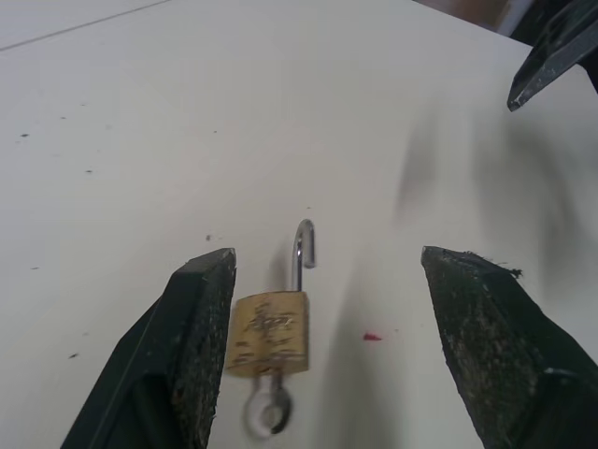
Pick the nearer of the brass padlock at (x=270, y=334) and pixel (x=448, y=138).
brass padlock at (x=270, y=334)

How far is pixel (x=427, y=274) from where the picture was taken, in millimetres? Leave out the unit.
104

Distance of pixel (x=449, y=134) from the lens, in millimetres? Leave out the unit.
253

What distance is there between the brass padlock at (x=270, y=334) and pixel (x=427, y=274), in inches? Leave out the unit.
1.9

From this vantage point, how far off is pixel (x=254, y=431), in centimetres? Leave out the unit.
10.6

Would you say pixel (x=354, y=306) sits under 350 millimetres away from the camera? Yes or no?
yes

